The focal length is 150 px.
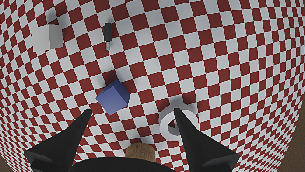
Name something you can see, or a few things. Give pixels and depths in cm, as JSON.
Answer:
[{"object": "plug", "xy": [108, 34], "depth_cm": 15.7}, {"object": "cube", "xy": [47, 37], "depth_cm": 13.4}, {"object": "block", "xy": [113, 97], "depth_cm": 16.5}]

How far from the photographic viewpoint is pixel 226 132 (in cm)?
22.6

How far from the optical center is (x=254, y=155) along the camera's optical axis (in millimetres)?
261

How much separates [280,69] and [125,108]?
27.3 centimetres

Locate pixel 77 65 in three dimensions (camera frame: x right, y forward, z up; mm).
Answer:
(-102, 178, 27)

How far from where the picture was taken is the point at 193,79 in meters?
0.190

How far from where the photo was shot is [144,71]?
0.606 ft

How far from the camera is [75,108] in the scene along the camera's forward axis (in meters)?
0.201

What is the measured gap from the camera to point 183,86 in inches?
7.62

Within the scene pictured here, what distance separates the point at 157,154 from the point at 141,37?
7.57 inches

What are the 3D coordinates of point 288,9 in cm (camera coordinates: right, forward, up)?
(24.5, 15.2, 13.0)

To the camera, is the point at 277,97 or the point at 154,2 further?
the point at 277,97

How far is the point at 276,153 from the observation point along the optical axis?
0.272 metres

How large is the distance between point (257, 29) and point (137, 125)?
0.758 feet

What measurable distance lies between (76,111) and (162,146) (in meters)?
0.150

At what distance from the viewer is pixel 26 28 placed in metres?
0.152

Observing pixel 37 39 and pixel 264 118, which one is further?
pixel 264 118
